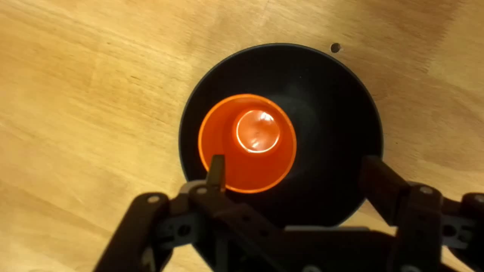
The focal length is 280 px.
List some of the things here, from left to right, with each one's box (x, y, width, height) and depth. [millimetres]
black bowl: [179, 43, 204, 184]; 270 mm
orange cup: [198, 94, 98, 99]; 296 mm

